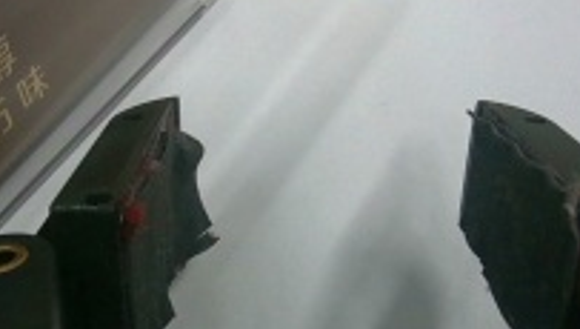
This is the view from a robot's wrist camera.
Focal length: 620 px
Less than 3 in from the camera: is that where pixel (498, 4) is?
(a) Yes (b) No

b

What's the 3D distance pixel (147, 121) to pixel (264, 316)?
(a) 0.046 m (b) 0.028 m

a

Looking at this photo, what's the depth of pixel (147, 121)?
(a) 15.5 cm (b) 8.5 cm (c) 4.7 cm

b

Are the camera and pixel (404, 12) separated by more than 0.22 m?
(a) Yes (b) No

b

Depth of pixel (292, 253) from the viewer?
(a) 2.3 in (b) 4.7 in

b

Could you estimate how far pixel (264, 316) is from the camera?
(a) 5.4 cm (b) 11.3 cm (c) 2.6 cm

b

